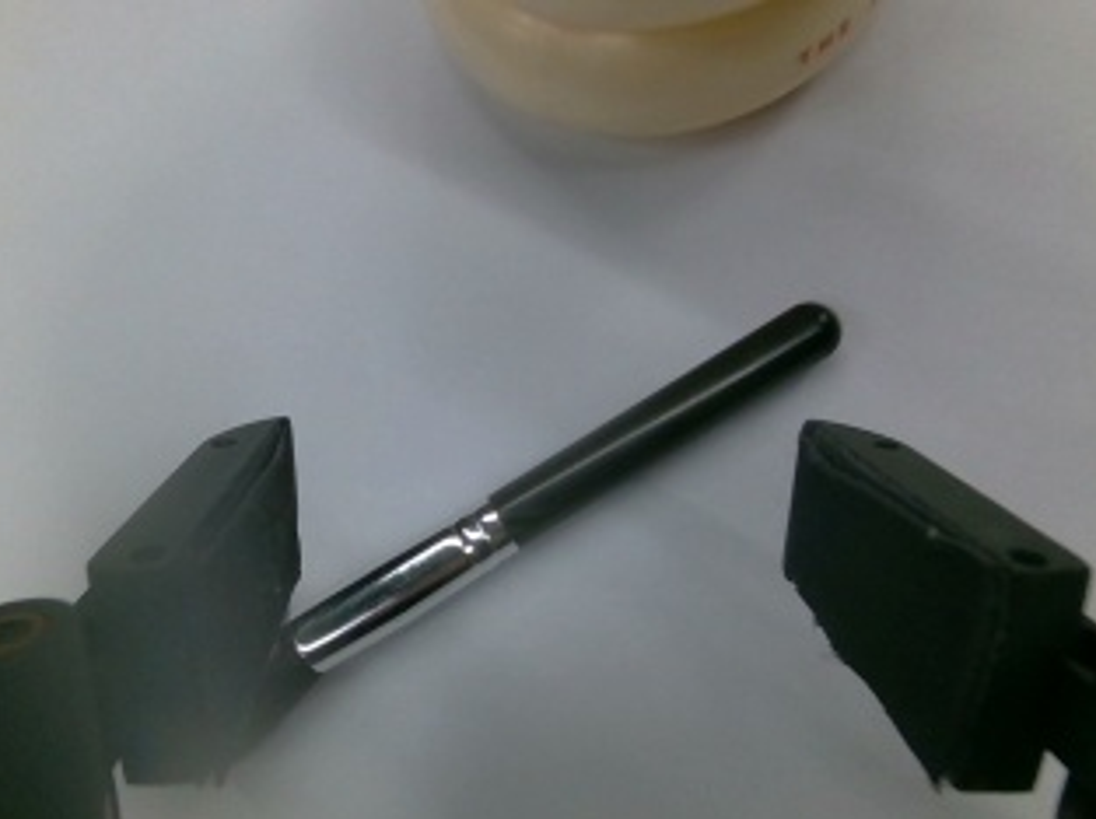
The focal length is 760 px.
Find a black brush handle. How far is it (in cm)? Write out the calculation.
Pixel: (555, 488)
Endpoints: (505, 520), (835, 315)
Apparent size = sqrt((835 - 505)^2 + (520 - 315)^2) = 388 px
True size: about 7.4 cm
Distance from the camera = focal length * true size / apparent size = 760 * 7.4 / 388 = 14.5 cm
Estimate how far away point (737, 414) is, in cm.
15.2
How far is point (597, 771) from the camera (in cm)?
14.3
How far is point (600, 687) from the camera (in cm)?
14.6
